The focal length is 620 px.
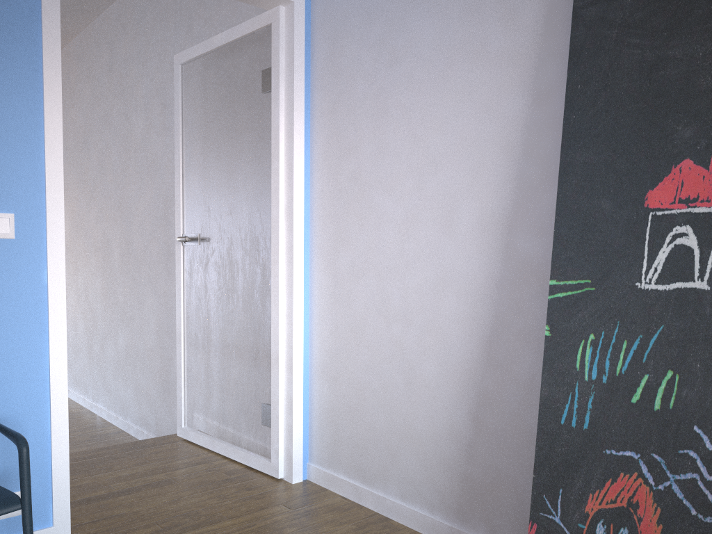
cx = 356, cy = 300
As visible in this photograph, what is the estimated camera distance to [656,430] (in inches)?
56.1

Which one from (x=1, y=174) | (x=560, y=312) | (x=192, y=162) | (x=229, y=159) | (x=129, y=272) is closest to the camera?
(x=560, y=312)

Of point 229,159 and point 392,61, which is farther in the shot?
point 229,159

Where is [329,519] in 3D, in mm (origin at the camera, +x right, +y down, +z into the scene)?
(-100, 835, 2350)

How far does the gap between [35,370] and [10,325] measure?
0.55ft

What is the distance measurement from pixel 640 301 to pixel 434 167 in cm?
92

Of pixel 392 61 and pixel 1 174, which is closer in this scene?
pixel 1 174

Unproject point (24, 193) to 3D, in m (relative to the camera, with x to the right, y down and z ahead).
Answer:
(-1.07, -0.34, 1.98)

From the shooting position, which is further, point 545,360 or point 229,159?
point 229,159

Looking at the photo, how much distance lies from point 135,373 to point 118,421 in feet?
1.76

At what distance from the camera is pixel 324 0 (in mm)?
2583

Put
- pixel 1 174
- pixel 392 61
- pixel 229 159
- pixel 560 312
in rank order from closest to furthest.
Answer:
pixel 560 312, pixel 1 174, pixel 392 61, pixel 229 159

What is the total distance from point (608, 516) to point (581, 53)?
1.19 metres

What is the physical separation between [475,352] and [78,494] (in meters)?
1.77

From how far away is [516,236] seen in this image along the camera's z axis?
74.7 inches

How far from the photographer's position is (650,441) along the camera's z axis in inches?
56.4

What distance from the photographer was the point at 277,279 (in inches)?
107

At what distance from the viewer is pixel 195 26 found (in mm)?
3477

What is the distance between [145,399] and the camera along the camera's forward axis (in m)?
4.23

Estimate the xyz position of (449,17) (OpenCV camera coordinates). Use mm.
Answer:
(315, -955, 2072)

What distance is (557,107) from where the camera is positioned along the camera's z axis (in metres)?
1.78

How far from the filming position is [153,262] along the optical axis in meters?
4.05

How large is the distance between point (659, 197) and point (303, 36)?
1.75 metres
